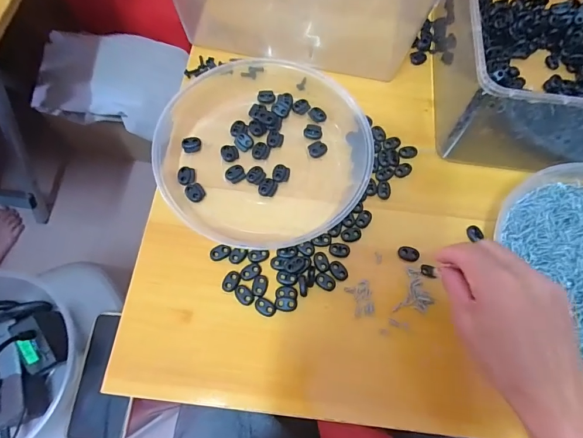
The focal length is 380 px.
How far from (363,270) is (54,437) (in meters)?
0.484

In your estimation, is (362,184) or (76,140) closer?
(362,184)

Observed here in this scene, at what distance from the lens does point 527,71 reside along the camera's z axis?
0.513 meters

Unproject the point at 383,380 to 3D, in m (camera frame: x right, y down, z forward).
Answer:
(0.097, 0.171, 0.405)

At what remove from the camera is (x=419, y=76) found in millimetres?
499

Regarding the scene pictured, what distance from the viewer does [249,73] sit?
488 millimetres

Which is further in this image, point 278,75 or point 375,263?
point 278,75

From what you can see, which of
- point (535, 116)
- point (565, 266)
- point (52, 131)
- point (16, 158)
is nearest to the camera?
point (565, 266)

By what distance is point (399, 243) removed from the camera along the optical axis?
0.413 m

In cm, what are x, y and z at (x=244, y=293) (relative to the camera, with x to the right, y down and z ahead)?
(-4.7, 7.5, 38.5)

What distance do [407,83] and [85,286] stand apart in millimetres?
545

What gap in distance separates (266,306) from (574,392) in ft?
0.823

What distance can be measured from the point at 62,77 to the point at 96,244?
1.402ft

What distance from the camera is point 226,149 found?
17.38 inches

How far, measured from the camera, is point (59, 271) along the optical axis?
1.852 feet

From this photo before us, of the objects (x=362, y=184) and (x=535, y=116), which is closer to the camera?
(x=362, y=184)

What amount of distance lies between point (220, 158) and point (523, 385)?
0.352 meters

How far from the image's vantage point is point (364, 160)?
1.349 ft

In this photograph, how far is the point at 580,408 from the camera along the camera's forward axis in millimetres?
255

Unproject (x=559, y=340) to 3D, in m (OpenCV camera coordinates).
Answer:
(0.184, 0.083, 0.262)

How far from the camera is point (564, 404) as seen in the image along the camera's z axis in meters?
0.255

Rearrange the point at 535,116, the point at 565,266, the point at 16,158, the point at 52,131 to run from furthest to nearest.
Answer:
the point at 52,131 → the point at 16,158 → the point at 535,116 → the point at 565,266

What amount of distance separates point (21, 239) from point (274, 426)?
0.832 m
